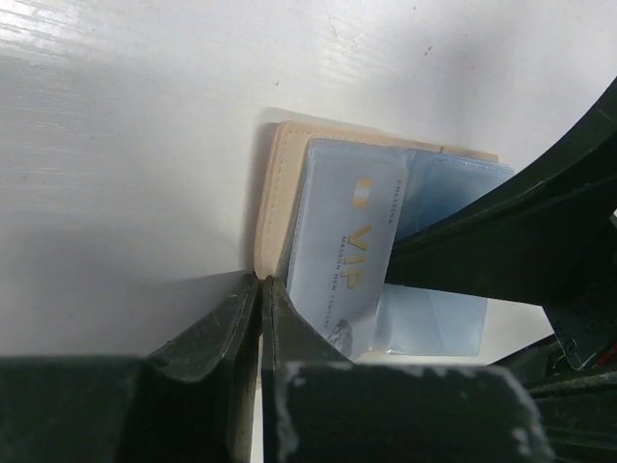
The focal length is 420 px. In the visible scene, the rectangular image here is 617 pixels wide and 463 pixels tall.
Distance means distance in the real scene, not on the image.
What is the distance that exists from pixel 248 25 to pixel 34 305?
9.9 centimetres

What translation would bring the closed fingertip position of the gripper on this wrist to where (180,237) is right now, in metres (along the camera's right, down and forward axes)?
(-0.024, -0.016, -0.020)

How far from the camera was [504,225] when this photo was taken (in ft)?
0.554

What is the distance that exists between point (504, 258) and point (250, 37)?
0.132 meters

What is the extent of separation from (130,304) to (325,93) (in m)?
0.097

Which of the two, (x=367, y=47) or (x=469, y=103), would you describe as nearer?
(x=367, y=47)

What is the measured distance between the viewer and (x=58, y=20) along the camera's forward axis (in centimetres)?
9.2

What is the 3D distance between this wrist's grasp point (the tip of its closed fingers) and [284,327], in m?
0.055

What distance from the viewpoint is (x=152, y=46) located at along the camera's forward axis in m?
0.107

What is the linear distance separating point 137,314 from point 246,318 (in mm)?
44

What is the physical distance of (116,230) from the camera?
0.114 m

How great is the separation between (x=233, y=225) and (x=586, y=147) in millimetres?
129

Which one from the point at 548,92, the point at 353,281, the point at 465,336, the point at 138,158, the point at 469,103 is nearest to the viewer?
the point at 138,158

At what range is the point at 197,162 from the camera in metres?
0.125

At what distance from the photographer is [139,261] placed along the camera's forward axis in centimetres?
12.1

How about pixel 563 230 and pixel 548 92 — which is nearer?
pixel 563 230

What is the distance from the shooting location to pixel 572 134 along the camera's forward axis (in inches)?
6.59

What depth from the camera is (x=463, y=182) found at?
206 mm

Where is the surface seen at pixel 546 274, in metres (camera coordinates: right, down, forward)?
(0.100, 0.018, 0.184)

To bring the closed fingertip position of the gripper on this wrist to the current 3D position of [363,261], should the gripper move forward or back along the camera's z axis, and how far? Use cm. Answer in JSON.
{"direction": "forward", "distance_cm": 2.1}

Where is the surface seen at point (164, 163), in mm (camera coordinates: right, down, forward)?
(-42, -20, 118)

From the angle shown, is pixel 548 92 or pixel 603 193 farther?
pixel 548 92

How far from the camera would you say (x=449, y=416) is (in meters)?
0.032

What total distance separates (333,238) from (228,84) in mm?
65

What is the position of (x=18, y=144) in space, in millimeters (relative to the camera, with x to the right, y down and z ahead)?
(-68, -21, 93)

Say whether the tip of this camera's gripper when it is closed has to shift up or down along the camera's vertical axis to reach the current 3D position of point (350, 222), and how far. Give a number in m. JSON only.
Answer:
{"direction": "up", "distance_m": 0.022}

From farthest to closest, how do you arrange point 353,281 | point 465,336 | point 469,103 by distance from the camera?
point 465,336 → point 469,103 → point 353,281
